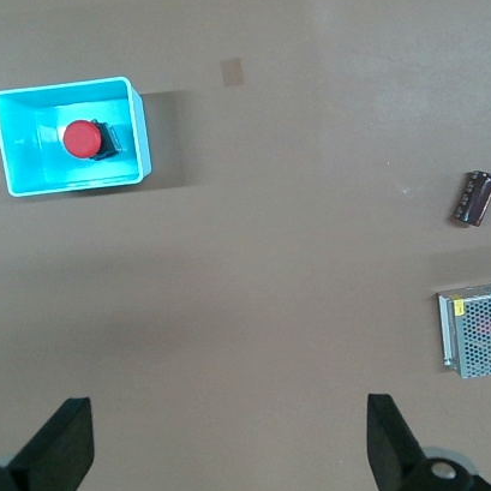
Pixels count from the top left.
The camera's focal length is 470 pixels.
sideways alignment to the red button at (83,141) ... left: 6.7 inches
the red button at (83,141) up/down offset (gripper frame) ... up: 4.9 inches
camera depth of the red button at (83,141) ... 18.4 inches
